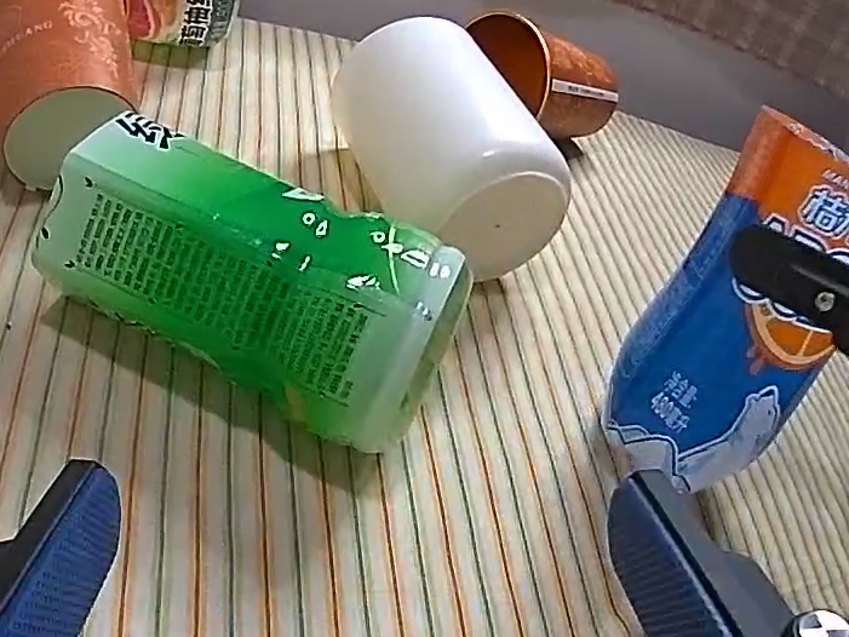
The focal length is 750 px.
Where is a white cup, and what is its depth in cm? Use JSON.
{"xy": [458, 144], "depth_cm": 25.6}
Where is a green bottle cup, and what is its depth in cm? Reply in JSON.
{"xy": [246, 277], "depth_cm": 19.1}
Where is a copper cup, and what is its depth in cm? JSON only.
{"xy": [543, 78], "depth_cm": 34.5}
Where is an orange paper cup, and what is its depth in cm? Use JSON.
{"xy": [52, 59], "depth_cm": 23.1}
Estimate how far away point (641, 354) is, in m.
0.227
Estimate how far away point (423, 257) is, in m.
0.195
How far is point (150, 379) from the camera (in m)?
0.217
